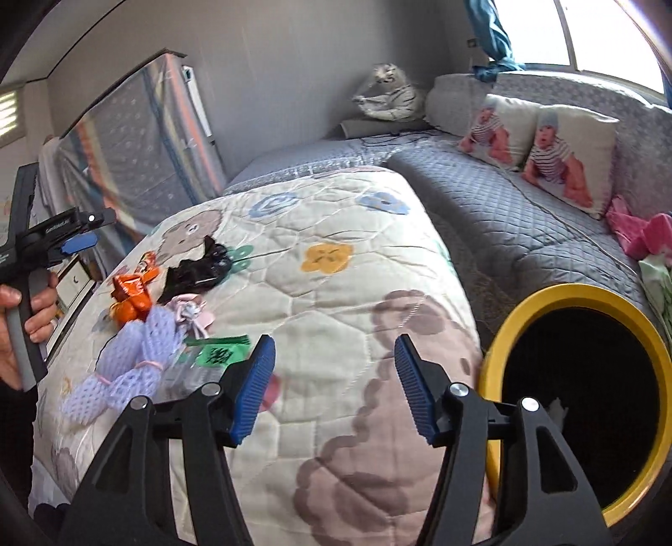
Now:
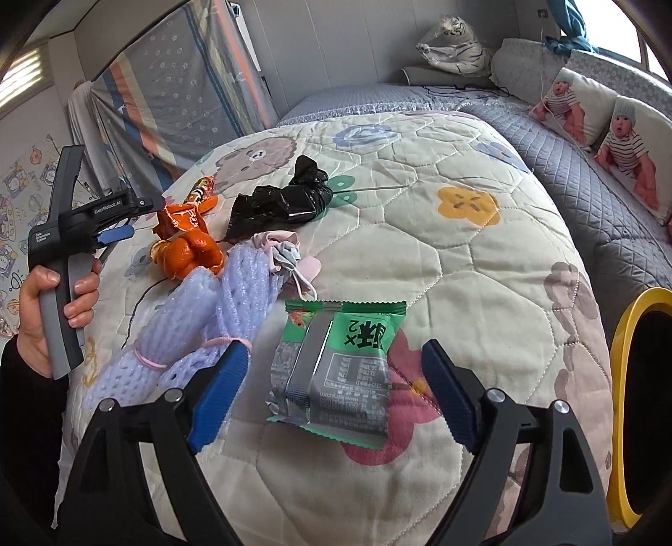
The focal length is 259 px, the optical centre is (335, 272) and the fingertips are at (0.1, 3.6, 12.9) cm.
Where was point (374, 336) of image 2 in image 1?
[222, 356]
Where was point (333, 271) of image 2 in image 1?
[222, 321]
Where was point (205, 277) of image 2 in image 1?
[136, 324]
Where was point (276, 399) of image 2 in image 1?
[168, 395]
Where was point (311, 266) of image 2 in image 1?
[206, 318]
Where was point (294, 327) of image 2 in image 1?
[184, 354]
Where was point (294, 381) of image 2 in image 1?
[176, 384]
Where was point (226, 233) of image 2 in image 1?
[159, 297]
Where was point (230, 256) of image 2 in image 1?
[150, 311]
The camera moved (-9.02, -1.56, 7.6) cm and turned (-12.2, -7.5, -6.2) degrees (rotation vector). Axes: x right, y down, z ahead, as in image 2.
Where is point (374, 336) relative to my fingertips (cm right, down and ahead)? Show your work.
In image 1: (222, 356)
Lens distortion: too large to triangulate
Depth ≈ 12.8 cm
Right of the camera ≈ 2.0 cm
Down from the camera ≈ 3.3 cm
From the fingertips = (right, down, depth) - fingertips = (2.0, 3.3, 12.8) - (0.1, 3.6, 12.9) = (1.9, -0.3, -0.1) cm
Between the fingers? yes
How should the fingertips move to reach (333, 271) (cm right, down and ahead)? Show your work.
In image 1: (222, 321)
Lens distortion: too large to triangulate
Depth ≈ 20.4 cm
Right of the camera = (x - centre x) * depth / focal length = (333 - 335) * 20.4 / 259 = -0.2 cm
Down from the camera = (y - centre y) * depth / focal length = (271 - 272) * 20.4 / 259 = -0.1 cm
From the fingertips = (right, down, depth) - fingertips = (-0.2, -0.1, 20.4) - (0.1, 3.6, 12.9) = (-0.3, -3.7, 7.5) cm
Between the fingers? no
